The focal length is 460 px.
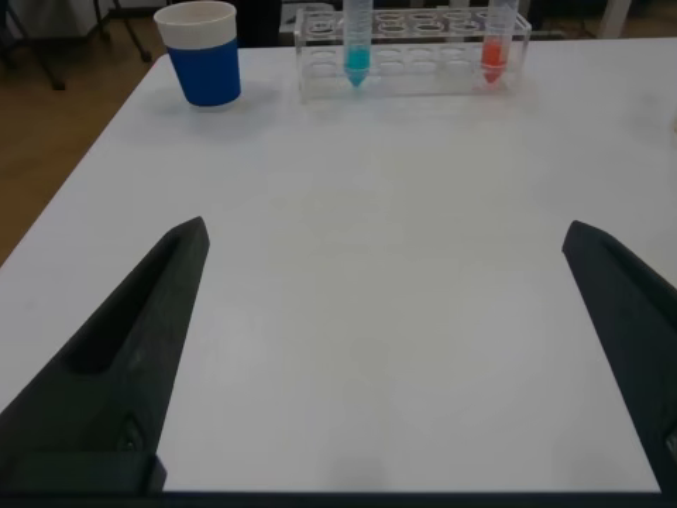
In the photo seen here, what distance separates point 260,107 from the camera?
0.49 metres

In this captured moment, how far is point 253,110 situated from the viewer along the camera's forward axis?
1.586 ft

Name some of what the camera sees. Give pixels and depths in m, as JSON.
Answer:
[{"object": "rack", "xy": [399, 64], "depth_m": 0.528}]

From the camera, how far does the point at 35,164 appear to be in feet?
5.86

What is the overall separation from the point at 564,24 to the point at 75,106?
2822 millimetres

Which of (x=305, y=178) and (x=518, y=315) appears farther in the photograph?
(x=305, y=178)

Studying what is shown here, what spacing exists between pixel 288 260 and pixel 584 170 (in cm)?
27.1

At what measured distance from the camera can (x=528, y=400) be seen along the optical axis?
24.0cm

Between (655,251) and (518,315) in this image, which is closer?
(518,315)

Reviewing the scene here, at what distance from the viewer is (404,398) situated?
0.800 feet

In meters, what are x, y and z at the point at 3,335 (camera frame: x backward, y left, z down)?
(-0.284, 0.206, 0.050)

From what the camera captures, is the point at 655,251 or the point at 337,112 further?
the point at 337,112

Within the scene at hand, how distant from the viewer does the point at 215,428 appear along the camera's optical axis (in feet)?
0.78

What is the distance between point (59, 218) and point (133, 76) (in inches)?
92.11

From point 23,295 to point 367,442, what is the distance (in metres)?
0.25

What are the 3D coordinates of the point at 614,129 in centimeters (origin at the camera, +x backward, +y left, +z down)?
(-43.8, -27.2, -12.3)

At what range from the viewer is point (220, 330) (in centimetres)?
28.0

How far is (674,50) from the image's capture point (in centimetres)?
57.6
